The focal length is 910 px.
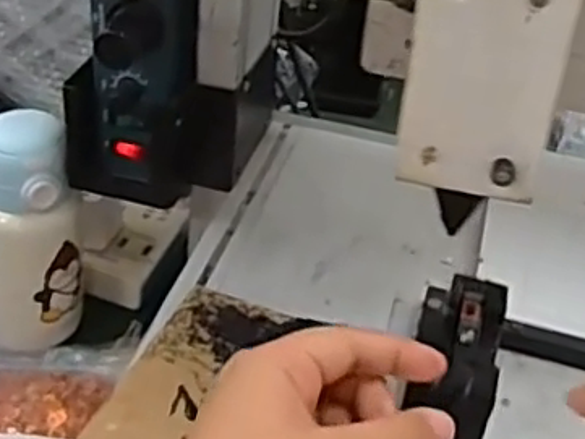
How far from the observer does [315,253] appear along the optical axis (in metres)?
0.589

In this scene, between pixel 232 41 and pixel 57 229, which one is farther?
pixel 57 229

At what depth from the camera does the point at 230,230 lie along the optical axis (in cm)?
60.3

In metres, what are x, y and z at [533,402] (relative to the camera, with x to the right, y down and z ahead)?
(0.110, 0.084, 0.452)

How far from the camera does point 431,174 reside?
0.374m

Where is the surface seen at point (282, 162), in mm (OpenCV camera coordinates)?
(-8, -42, 667)

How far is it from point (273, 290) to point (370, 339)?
0.201 metres

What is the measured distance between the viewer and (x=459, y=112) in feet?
1.173

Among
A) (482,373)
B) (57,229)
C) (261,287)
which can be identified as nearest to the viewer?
(482,373)

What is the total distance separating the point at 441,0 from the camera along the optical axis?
33.4 centimetres

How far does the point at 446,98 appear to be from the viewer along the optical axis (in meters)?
0.356

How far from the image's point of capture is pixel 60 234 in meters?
0.640

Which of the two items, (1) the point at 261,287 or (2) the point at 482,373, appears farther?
(1) the point at 261,287

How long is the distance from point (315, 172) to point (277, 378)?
1.112ft

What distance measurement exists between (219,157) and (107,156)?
0.256ft

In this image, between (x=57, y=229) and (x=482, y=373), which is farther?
(x=57, y=229)

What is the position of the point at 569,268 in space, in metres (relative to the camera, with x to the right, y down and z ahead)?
(0.161, 0.027, 0.568)

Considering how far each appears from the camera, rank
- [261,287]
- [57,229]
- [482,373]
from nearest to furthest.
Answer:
[482,373], [261,287], [57,229]

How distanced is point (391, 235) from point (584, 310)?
0.122 m

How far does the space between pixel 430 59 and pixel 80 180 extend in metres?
0.340

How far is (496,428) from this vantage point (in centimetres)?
44.2

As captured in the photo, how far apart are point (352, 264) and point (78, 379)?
216mm

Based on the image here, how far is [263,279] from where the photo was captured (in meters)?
0.565
